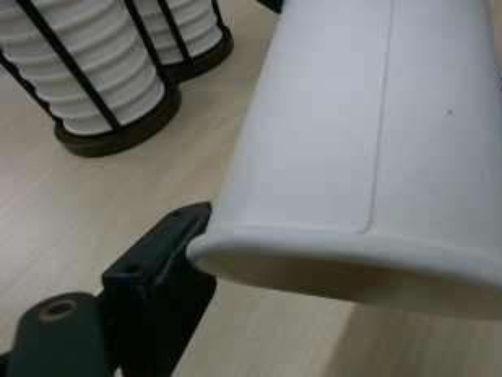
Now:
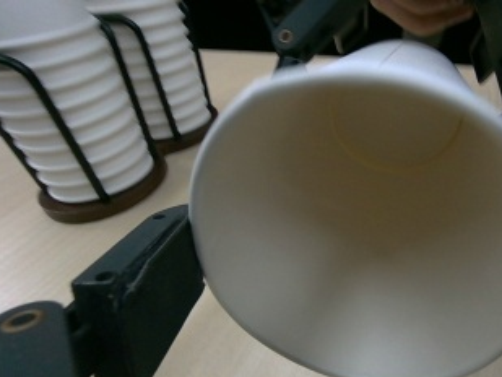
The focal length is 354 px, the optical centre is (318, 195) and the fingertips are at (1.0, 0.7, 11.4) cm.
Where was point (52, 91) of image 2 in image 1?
[44, 9]
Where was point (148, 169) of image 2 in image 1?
[161, 97]
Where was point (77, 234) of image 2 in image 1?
[96, 168]
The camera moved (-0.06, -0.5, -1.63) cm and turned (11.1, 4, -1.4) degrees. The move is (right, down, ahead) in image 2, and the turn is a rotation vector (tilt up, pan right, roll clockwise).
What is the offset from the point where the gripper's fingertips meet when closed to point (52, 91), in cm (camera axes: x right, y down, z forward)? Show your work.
Match in image 1: (44, 9)
Lens distortion: small
Without the rotation = (44, 9) rotated by (-11.1, -4, 1.4) degrees = (31, 75)
Parallax in x = 31 - 52 = -21 px
Pixels from centre = 31 - 318 = -287 px
Depth = (focal length * move right - pixels from centre * move ahead) / parallax = (354 * (-0.06) - (-287) * (-1.63)) / (-21) = (-21.24 - 467.81) / (-21) = -489.05 / (-21) = 23.3 cm
Right of the camera ~ -17.7 cm
Down from the camera ~ -6.9 cm
Offset = (right, down, depth) - fingertips = (-17.7, -6.9, 23.3) - (1.0, 0.7, 11.4) = (-18.7, -7.6, 11.9) cm
Is that point where the fingertips would close? no
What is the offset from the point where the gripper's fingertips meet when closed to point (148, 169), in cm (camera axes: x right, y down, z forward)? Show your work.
Match in image 1: (161, 97)
Lens distortion: small
Without the rotation = (161, 97) rotated by (-11.1, -4, 1.4) degrees = (138, 162)
Parallax in x = 138 - 148 = -10 px
Pixels from centre = 138 - 318 = -180 px
Depth = (focal length * move right - pixels from centre * move ahead) / parallax = (354 * (-0.06) - (-180) * (-1.63)) / (-10) = (-21.24 - 293.4) / (-10) = -314.64 / (-10) = 31.5 cm
Right of the camera = (x - centre x) * depth / focal length = (148 - 318) * 31.5 / 354 = -15.1 cm
Down from the camera = (y - centre y) * depth / focal length = (169 - 195) * 31.5 / 354 = -2.3 cm
Offset = (right, down, depth) - fingertips = (-15.1, -2.3, 31.5) - (1.0, 0.7, 11.4) = (-16.1, -3.0, 20.1) cm
Is that point where the fingertips would close? no
